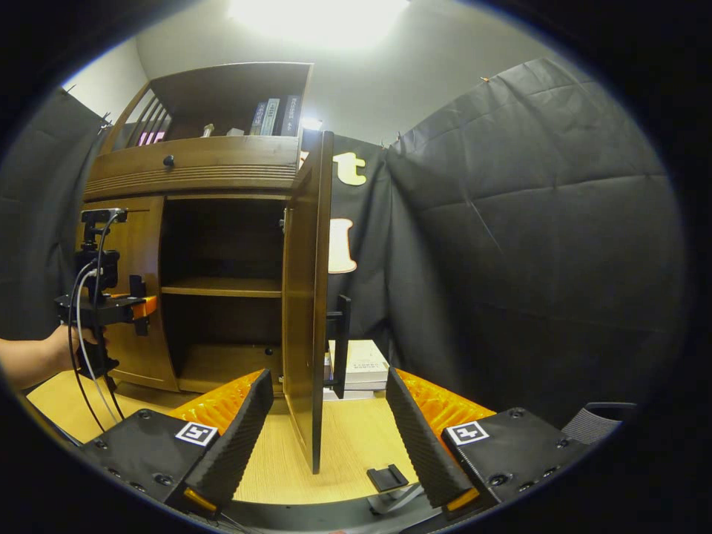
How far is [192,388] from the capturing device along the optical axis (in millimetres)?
405

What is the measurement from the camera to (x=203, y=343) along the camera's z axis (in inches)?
27.83

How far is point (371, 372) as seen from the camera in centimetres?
59.7

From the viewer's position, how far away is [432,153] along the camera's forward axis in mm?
919

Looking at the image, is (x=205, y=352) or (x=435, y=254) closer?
(x=205, y=352)

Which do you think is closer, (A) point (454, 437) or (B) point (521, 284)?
(A) point (454, 437)

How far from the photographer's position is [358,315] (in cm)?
119.0

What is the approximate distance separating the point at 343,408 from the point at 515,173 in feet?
3.005

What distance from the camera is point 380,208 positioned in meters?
1.261

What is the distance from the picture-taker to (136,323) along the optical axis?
0.314 m

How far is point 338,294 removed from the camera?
1.167 meters

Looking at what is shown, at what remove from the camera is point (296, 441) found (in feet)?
1.237

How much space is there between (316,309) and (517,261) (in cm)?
63.8

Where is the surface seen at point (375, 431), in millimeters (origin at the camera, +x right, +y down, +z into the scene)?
(61, 445, 446)

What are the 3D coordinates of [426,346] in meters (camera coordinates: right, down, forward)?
(0.300, 0.369, 0.909)

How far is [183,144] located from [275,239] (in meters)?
0.475

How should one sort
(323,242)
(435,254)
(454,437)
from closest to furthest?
(454,437) → (323,242) → (435,254)

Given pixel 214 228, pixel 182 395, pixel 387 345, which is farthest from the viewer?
pixel 387 345

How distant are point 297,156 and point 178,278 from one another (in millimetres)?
447

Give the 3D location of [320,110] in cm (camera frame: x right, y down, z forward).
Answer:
(-20.4, -119.9, 126.7)

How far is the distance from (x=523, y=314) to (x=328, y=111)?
1.655 metres

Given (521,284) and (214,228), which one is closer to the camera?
(521,284)

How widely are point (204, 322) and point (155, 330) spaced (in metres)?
0.389
